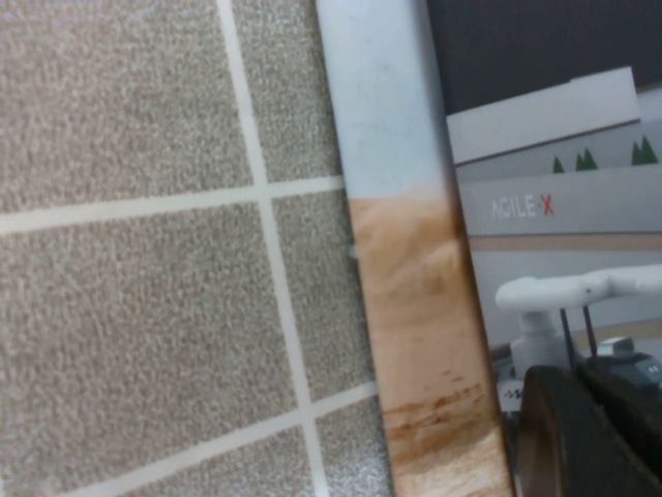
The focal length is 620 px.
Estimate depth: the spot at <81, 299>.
Around 8.7 cm.
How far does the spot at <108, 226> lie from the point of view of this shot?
It's 9.0 cm away.
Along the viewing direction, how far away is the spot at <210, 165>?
I'd say 10.0 cm.
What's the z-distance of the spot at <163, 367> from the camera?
Its depth is about 9.3 cm.
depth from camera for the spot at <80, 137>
Looks like 8.9 cm.
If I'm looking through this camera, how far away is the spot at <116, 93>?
9.3 cm.
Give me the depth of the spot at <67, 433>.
8.4 cm.
